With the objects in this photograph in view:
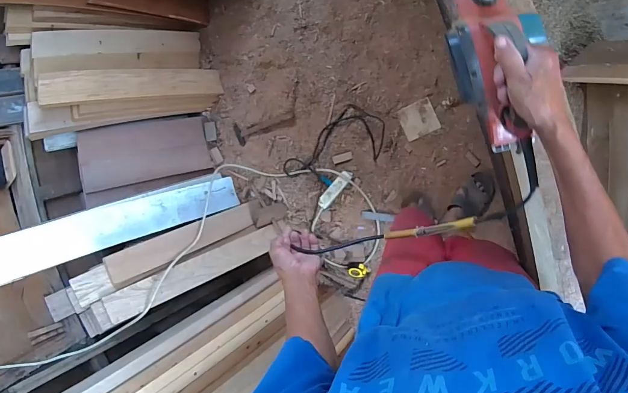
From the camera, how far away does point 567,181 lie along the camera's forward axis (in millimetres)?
358

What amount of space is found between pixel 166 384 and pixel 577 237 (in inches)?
41.88

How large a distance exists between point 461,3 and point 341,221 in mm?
1008

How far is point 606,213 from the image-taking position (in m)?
0.33

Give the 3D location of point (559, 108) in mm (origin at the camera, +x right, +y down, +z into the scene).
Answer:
(282, -101, 354)

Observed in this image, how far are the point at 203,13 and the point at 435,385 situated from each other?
5.284 ft

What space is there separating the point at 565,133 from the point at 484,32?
0.18 meters

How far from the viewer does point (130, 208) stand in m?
1.19

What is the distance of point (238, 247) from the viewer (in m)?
1.37

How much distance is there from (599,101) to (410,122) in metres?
0.67

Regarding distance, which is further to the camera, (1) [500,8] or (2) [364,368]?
(1) [500,8]

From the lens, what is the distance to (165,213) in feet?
4.32

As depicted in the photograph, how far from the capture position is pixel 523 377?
9.23 inches

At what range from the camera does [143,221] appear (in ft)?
4.03

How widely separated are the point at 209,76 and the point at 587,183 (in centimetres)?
146.3

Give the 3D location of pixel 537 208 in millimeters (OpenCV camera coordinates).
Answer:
(368, 25, 539)

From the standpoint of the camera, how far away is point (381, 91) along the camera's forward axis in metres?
1.30

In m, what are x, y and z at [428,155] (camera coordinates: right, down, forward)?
(0.413, -0.149, 1.295)

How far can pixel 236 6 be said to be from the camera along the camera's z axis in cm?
140.8
